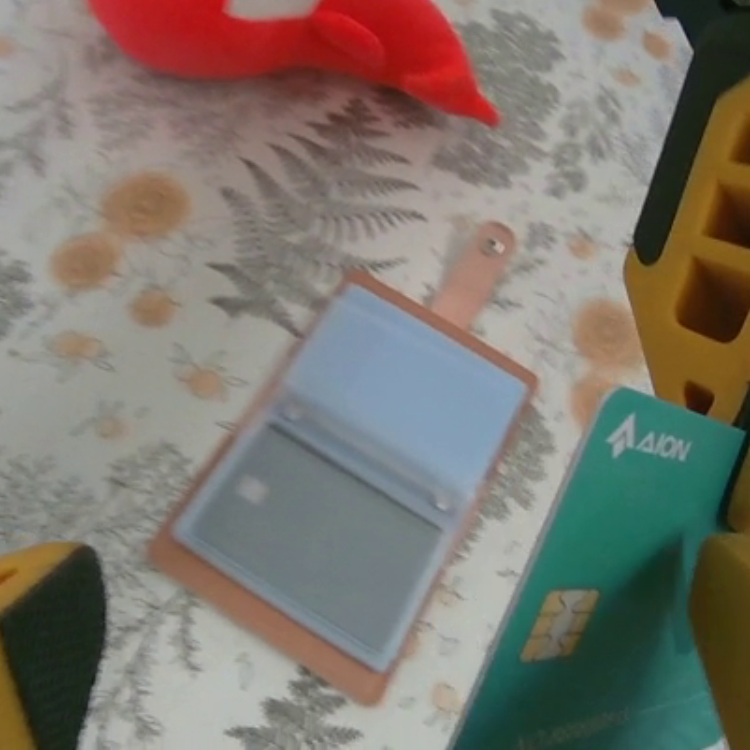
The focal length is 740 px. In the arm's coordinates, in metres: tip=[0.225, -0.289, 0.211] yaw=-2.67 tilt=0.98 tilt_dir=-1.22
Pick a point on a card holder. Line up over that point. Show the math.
Card holder: pixel (352, 490)
Going straight down, the gripper lands at: (294, 674)
Gap right in the picture ≈ 0.020 m
Gap up in the picture ≈ 0.067 m
Picture right, in the arm's axes = (cos(yaw), sin(yaw)) = (cos(-2.67), sin(-2.67)) = (-0.891, -0.454)
Picture up, in the arm's axes = (-sin(yaw), cos(yaw)) = (0.454, -0.891)
Move = gap right × picture right + gap up × picture up = 0.020 × (-0.891, -0.454) + 0.067 × (0.454, -0.891) = (0.013, -0.069) m
Target = tip + move = (0.225, -0.289) + (0.013, -0.069) = (0.238, -0.358) m
Distance to move = √(0.013² + (-0.069)²) = 0.070 m
Lined up before the move (within 0.02 m)? 0.070 ≥ 0.02, so no
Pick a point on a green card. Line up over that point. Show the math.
Green card: pixel (612, 603)
Going straight down, the gripper lands at: (294, 674)
Gap right in the picture ≈ 0.025 m
Gap up in the picture ≈ -0.004 m
Picture right, in the arm's axes = (cos(yaw), sin(yaw)) = (cos(-2.67), sin(-2.67)) = (-0.891, -0.454)
Picture up, in the arm's axes = (-sin(yaw), cos(yaw)) = (0.454, -0.891)
Move = gap right × picture right + gap up × picture up = 0.025 × (-0.891, -0.454) + (-0.004) × (0.454, -0.891) = (-0.024, -0.008) m
Target = tip + move = (0.225, -0.289) + (-0.024, -0.008) = (0.201, -0.297) m
Distance to move = √((-0.024)² + (-0.008)²) = 0.025 m
Lined up before the move (within 0.02 m)? 0.025 ≥ 0.02, so no
